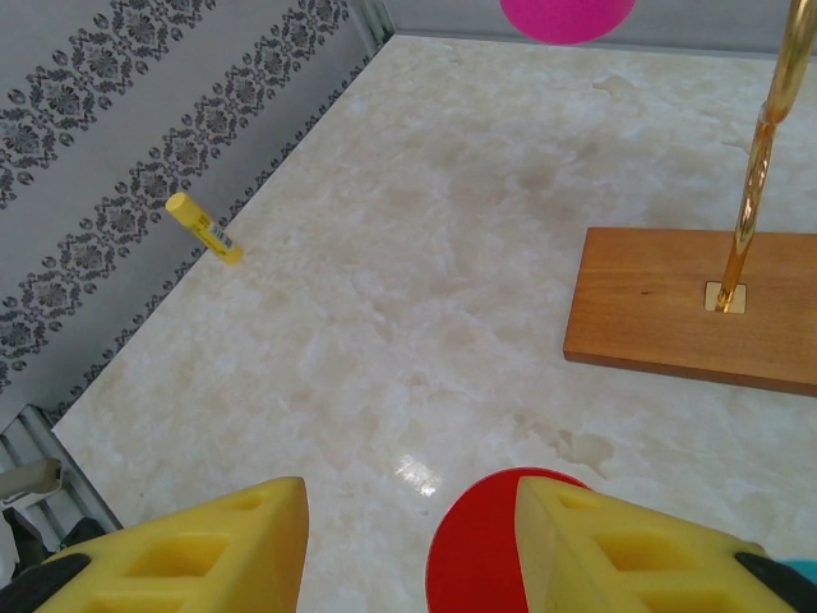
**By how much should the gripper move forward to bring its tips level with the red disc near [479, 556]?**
Something like 72 millimeters.

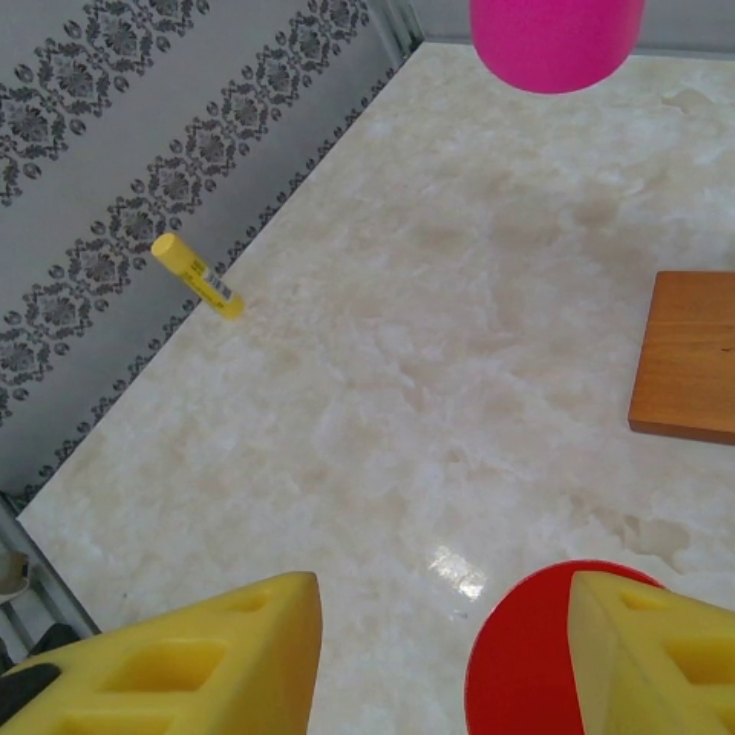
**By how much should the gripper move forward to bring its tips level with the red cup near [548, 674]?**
Something like 70 millimeters.

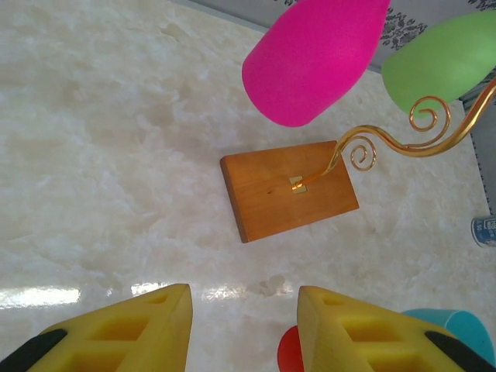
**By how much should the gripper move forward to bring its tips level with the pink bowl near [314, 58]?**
Something like 156 millimeters.

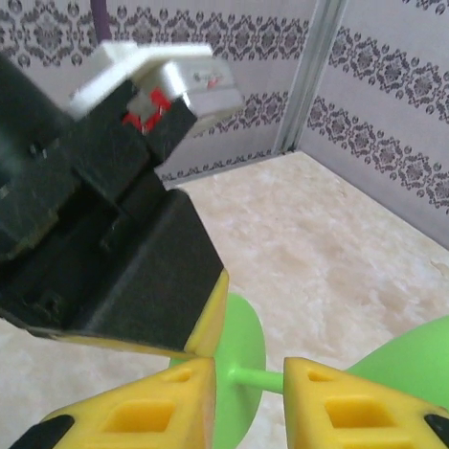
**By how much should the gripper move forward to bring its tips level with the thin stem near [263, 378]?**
Something like 50 millimeters.

